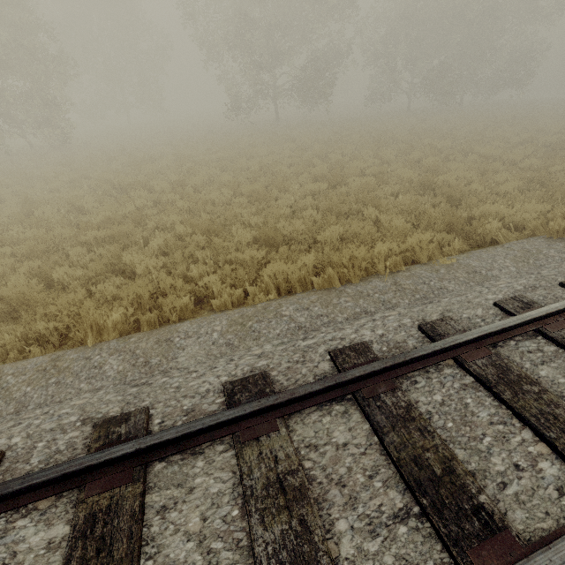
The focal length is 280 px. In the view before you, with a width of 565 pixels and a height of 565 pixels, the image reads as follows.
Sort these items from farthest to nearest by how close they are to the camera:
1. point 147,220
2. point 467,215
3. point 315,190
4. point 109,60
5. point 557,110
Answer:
1. point 109,60
2. point 557,110
3. point 315,190
4. point 147,220
5. point 467,215

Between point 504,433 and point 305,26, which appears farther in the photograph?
point 305,26

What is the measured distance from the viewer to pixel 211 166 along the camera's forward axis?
1420cm

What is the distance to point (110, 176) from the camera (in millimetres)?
12383

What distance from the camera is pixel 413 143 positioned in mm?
15781

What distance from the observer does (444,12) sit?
25734 mm

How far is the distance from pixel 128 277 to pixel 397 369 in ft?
19.0

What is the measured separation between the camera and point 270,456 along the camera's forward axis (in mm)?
2338

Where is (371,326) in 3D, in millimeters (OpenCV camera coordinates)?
(1148, 565, 3654)

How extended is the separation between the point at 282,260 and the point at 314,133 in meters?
19.4

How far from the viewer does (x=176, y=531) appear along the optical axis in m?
2.02

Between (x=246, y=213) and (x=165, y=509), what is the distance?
293 inches

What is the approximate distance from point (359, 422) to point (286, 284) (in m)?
2.90

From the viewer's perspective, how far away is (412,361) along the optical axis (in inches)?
117

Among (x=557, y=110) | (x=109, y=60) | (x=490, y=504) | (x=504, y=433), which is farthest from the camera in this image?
(x=109, y=60)

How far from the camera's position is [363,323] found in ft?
12.3

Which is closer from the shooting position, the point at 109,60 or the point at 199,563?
the point at 199,563

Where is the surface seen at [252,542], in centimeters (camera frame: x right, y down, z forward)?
(-20, 175, 190)

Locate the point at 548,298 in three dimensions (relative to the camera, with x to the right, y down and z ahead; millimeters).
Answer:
(3669, 225, 3895)

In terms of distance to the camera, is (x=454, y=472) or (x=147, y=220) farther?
(x=147, y=220)

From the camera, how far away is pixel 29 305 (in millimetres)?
5148
